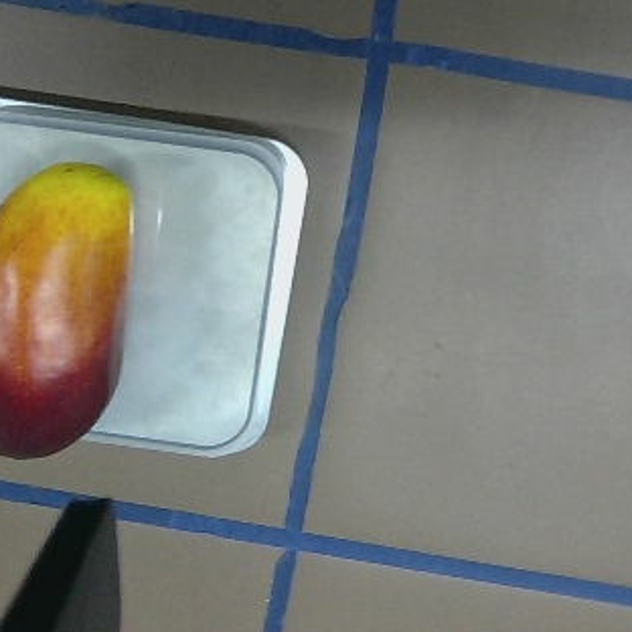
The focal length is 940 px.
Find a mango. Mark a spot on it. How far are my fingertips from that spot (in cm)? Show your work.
Where the fingertips would meet: at (396, 514), depth: about 16.0 cm
Mango: at (49, 260), depth: about 36.2 cm
Forward = object depth - fingertip depth = 36.2 - 16.0 = 20.2 cm
Right of the fingertips: about -11.8 cm
Down from the fingertips: about -2.6 cm
Straight-line distance = sqrt(forward^2 + right^2 + down^2) = sqrt(20.2^2 + (-11.8)^2 + (-2.6)^2) = 23.5 cm
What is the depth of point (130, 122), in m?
0.412
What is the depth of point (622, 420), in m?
0.455
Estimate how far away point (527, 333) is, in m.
0.450
